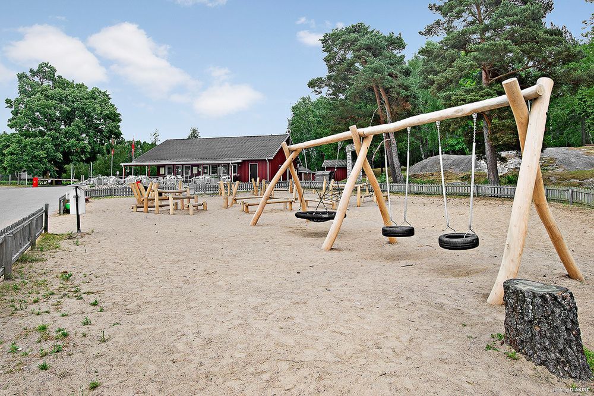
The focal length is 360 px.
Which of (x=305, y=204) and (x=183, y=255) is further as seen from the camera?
(x=305, y=204)

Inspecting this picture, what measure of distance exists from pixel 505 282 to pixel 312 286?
2.51 metres

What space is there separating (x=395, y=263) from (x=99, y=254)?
5.80 meters

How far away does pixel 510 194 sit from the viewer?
60.6ft

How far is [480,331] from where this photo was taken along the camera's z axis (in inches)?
139

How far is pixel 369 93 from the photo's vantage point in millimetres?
28734

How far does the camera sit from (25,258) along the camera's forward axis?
21.3 feet

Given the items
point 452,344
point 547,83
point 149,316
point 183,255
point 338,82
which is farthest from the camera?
point 338,82

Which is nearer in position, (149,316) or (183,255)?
(149,316)

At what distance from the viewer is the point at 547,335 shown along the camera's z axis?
9.34ft

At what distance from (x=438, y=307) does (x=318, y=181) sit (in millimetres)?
31004

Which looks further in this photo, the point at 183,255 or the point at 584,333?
the point at 183,255

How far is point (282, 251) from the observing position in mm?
7621

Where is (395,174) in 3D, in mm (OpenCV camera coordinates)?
(7675, -1821, 28219)

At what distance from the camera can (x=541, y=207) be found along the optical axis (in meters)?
5.09

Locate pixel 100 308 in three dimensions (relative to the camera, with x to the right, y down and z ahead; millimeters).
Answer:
(-2335, 1314, 4312)

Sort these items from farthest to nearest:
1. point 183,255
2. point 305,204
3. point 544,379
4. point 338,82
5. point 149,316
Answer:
point 338,82, point 305,204, point 183,255, point 149,316, point 544,379

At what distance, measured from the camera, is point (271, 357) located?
10.1 ft

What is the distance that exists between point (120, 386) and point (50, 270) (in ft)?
13.9

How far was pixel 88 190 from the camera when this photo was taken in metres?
23.5

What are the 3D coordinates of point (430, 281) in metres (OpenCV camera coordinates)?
(1.93, 1.20, 5.25)

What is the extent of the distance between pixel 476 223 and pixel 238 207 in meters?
10.5

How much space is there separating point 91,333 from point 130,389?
4.13 feet
